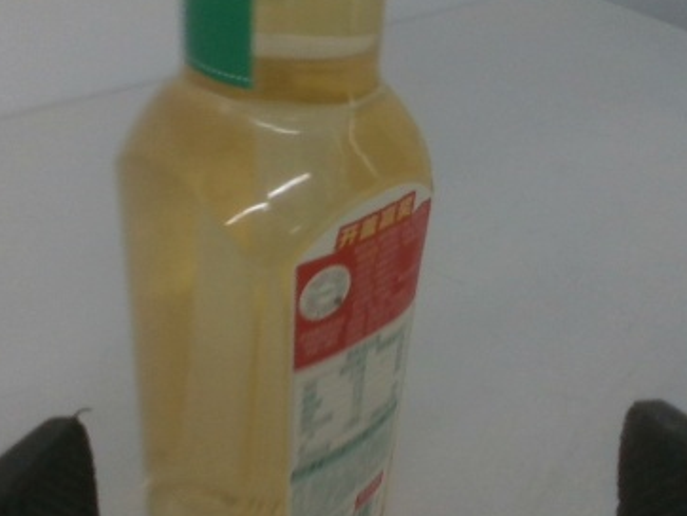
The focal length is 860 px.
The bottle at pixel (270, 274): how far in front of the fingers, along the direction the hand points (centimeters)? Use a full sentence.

Measured along the approach axis, the fingertips are short of the bottle at pixel (270, 274) by 5.0 cm.

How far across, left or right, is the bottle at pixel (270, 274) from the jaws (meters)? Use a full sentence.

The side offset from the fingertips to the bottle at pixel (270, 274) works out to 0.015 m to the left.

